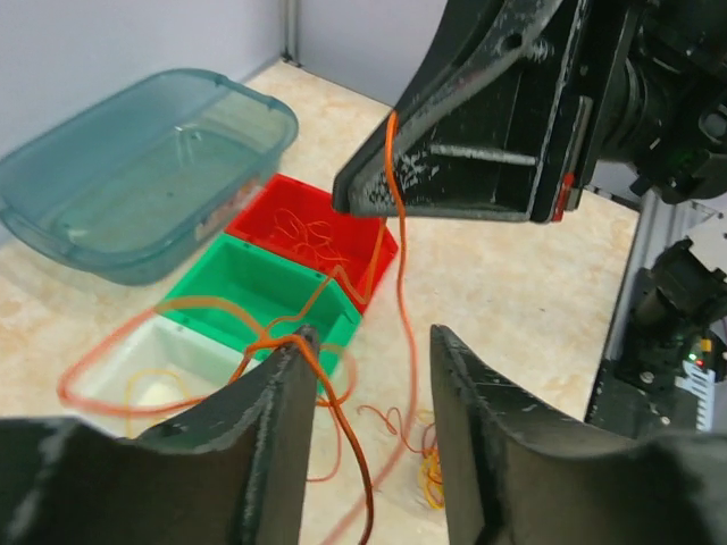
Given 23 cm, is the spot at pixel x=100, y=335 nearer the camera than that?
Nope.
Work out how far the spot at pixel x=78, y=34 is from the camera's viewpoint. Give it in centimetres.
It's roughly 61.2 cm from the lens.
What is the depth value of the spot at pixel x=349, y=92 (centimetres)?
90.8 cm or so.
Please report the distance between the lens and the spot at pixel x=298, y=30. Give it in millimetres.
Approximately 970 mm.
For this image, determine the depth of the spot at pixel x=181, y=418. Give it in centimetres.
Maybe 8.0 cm.
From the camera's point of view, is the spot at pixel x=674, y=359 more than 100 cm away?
Nope.
